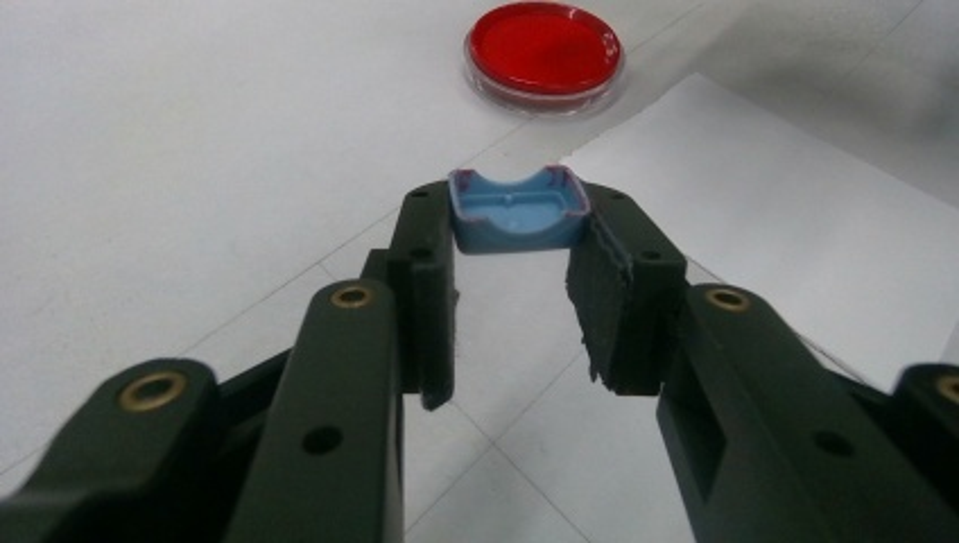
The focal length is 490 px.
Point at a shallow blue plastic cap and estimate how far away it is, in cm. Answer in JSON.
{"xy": [519, 211], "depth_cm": 8.5}
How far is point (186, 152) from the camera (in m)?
0.213
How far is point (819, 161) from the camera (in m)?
0.224
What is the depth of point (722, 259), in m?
0.191
